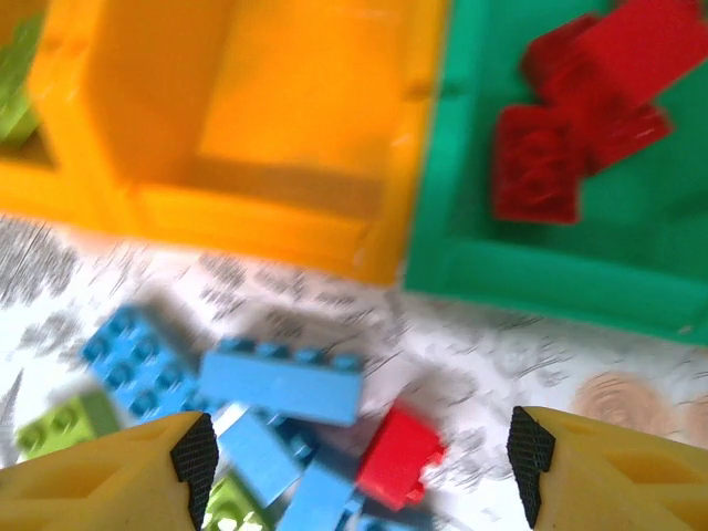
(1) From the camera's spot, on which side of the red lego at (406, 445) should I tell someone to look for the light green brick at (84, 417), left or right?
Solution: Left
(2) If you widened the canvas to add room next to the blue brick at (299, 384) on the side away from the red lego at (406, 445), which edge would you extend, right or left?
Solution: Left
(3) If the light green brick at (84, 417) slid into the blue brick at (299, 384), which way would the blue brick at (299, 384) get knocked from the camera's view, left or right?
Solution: Right
